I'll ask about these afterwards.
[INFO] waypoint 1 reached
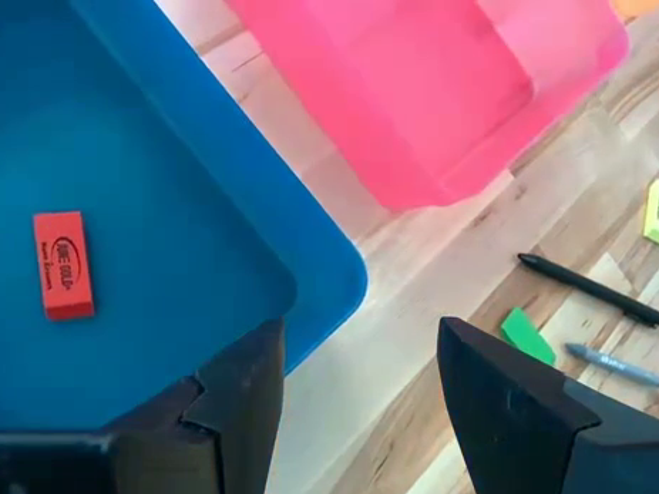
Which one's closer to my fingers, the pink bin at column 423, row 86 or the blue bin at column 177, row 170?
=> The blue bin
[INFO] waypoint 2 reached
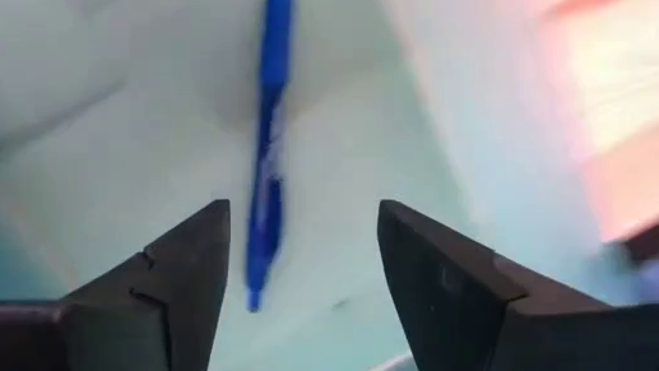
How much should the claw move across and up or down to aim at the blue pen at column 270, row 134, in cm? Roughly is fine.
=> 1 centimetre left and 0 centimetres up
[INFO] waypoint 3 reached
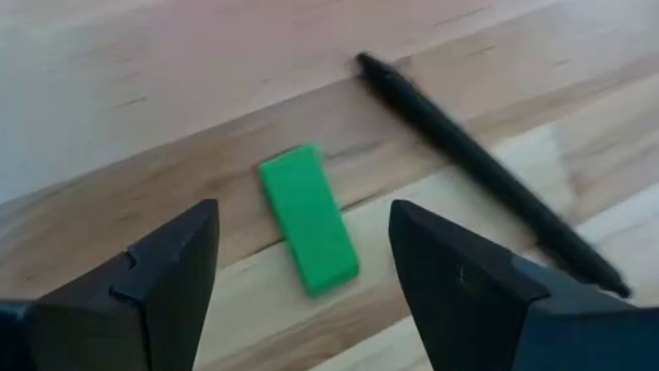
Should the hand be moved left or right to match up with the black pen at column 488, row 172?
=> Right
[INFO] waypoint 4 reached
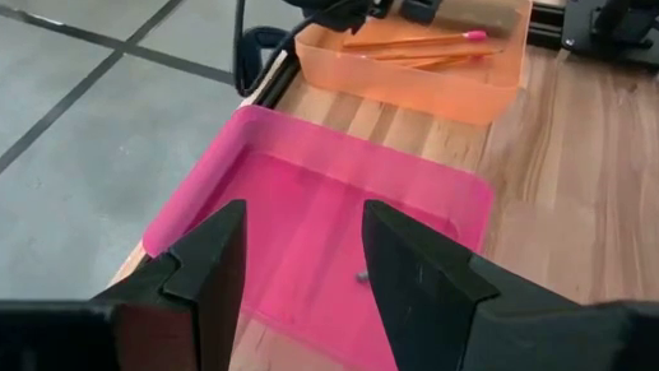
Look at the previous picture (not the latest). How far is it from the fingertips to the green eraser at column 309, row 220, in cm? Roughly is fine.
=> 3 centimetres
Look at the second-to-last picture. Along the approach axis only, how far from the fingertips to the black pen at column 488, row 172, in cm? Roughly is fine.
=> 4 centimetres
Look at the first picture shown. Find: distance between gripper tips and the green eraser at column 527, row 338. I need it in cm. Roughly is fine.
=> 23 centimetres
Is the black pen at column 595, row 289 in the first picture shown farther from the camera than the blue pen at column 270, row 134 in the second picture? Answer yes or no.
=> Yes
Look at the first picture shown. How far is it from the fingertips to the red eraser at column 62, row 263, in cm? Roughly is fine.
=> 17 centimetres
